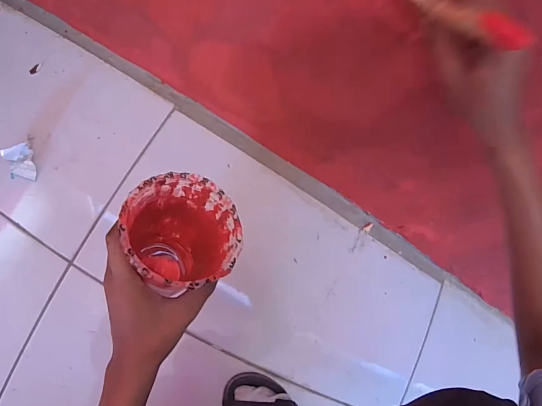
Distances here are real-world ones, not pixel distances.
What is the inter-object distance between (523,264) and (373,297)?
0.375m

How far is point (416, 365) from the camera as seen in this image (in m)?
0.636

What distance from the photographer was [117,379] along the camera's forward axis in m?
0.283

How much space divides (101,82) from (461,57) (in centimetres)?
50.4

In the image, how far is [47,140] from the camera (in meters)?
0.489

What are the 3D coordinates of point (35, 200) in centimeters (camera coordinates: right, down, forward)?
(-32.7, -0.3, 46.2)

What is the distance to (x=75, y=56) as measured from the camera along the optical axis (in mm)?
526

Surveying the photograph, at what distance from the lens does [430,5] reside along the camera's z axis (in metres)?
0.249

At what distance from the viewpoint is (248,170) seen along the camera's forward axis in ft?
1.956

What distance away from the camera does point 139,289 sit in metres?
0.284

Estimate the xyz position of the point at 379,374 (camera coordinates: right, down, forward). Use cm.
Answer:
(19.1, 29.8, 60.2)

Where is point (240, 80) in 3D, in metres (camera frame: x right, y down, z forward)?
(-0.041, -0.169, 0.507)

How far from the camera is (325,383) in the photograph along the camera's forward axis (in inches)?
22.18

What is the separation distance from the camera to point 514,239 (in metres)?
0.284

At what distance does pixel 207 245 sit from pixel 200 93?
12.64 inches

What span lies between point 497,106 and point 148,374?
13.76 inches
